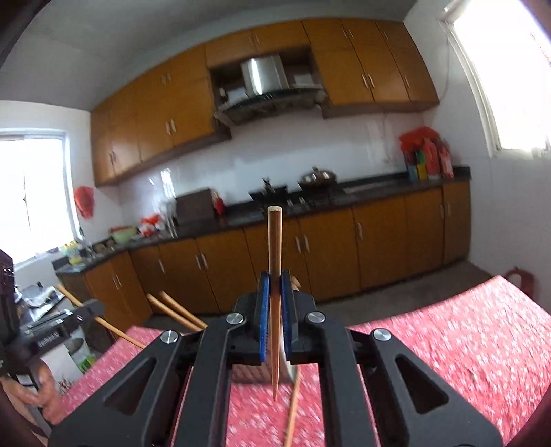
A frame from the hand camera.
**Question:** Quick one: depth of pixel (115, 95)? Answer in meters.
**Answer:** about 1.51 metres

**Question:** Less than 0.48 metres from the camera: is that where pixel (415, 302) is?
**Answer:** no

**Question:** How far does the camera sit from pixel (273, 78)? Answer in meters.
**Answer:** about 1.47 metres

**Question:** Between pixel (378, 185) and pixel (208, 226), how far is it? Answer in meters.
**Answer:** about 1.55 metres

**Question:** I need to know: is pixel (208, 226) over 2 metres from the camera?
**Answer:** no

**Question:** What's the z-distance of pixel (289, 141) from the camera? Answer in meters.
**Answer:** about 1.87 metres

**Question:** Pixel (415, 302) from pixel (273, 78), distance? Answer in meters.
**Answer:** about 2.05 metres

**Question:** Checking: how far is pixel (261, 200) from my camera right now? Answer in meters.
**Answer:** about 1.65 metres

